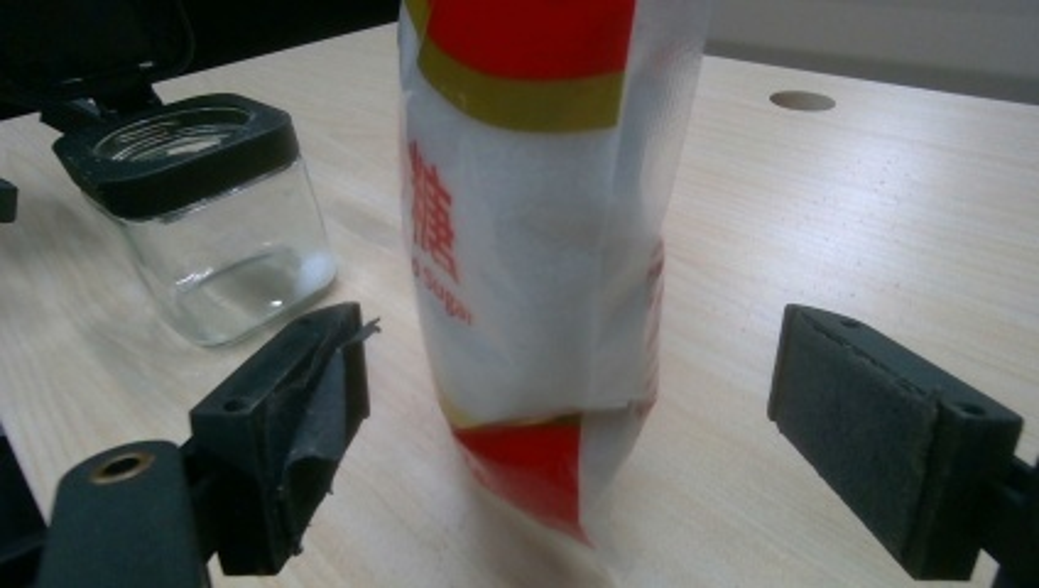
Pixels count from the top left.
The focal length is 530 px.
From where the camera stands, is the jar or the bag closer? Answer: The bag.
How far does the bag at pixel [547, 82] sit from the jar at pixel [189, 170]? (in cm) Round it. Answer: 17 centimeters.
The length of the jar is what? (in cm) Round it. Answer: 11 centimeters.
